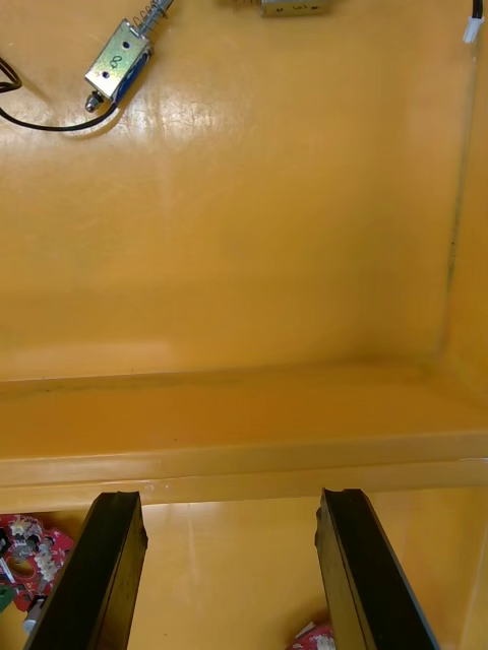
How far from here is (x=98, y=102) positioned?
0.179 m

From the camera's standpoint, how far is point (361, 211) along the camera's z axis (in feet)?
0.677

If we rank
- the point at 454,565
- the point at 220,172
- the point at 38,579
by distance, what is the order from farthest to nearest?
the point at 38,579 > the point at 454,565 > the point at 220,172

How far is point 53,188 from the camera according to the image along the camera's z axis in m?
0.199

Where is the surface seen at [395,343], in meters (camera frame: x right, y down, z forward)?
(0.093, 0.016, 0.230)

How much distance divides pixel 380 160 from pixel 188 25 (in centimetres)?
11.0

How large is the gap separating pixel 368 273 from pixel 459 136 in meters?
0.079

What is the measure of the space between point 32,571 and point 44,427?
153 millimetres

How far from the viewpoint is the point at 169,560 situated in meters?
0.277

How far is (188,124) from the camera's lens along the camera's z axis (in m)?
0.191

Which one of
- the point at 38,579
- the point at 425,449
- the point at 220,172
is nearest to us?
the point at 425,449

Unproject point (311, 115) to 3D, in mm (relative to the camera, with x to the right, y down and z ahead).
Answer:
(37, -96, 191)

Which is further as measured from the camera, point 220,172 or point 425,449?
point 220,172

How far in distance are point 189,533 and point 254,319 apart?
15.9cm

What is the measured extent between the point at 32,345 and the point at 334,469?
0.174 meters

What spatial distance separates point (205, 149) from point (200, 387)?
123mm

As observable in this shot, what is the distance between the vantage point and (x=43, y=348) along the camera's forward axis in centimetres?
22.6

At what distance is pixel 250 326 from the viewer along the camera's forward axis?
0.738 feet

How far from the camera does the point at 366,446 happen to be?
175 millimetres

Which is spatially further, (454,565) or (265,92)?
(454,565)

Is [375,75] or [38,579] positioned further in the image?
[38,579]

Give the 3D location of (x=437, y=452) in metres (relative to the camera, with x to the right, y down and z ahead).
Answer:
(0.091, 0.061, 0.177)

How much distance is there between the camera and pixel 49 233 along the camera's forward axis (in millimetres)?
206
